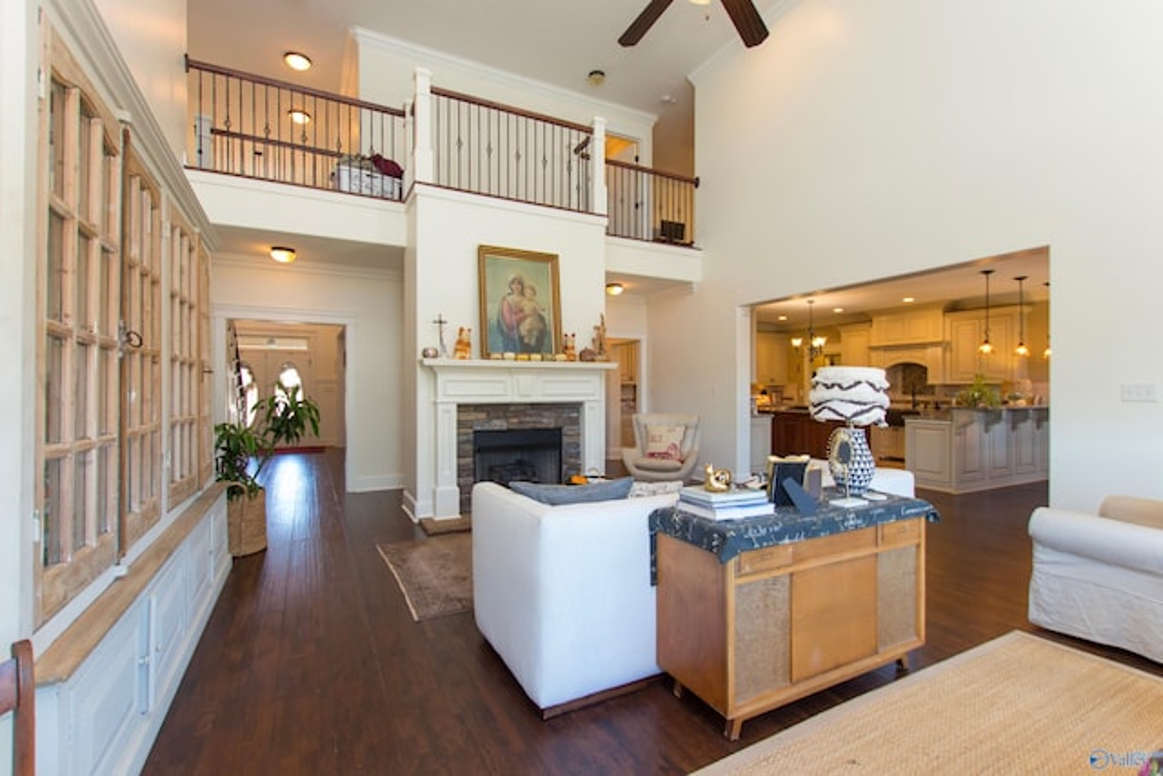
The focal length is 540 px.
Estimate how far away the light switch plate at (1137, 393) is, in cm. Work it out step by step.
Edges: (1120, 393), (1159, 393)
True size ≈ 24.9 cm
Apparent size = 1159 − 1120 = 39 px
Depth = focal length × true size ÷ apparent size = 540 × 24.9 ÷ 39 = 344.8 cm
